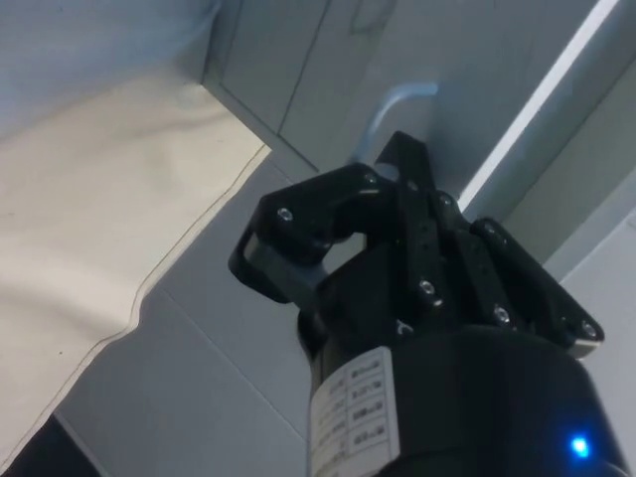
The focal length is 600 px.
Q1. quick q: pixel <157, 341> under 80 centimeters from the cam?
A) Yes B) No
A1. B

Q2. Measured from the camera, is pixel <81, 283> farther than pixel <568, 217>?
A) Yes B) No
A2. A

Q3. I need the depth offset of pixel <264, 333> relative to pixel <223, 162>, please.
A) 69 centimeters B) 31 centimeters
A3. A

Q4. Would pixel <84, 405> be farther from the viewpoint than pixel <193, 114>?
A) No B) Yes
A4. B

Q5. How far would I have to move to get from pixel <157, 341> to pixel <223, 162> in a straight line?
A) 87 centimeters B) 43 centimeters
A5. A

